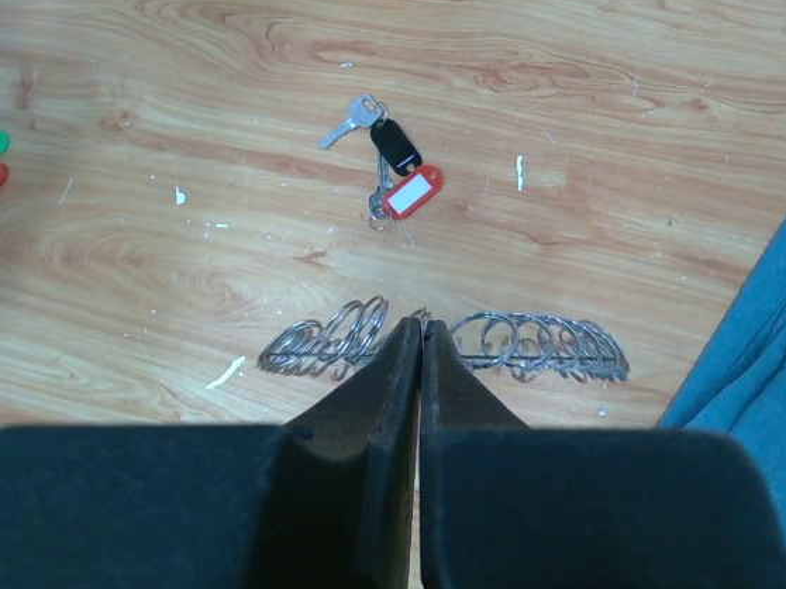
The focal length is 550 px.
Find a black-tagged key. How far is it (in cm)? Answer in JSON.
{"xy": [392, 144], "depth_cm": 39.4}
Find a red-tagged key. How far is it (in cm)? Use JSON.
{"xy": [420, 186], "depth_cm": 38.9}
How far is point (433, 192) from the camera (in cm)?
38.8
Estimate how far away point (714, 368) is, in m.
0.349
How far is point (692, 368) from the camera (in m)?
0.355
